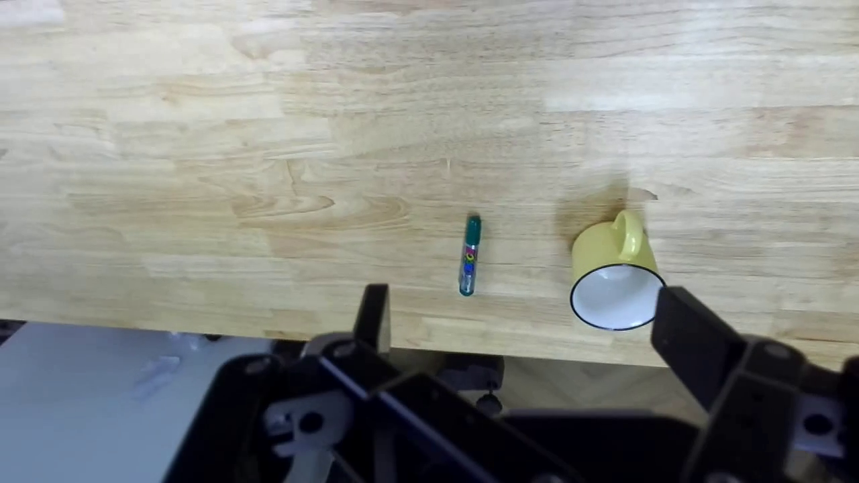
Question: Grasp planning: width of the cup located at 619,282? Report lengths in inches. Just the number.
Answer: 3.5

Question: How far is the dark green cap located at 472,227 from me, looking through this camera? Report lengths in inches. Just the number.
Answer: 22.8

Question: Could you tell me how far apart the dark green cap located at 472,227 and the cup located at 619,282 really are? Report lengths in inches. Just the number.
Answer: 7.3

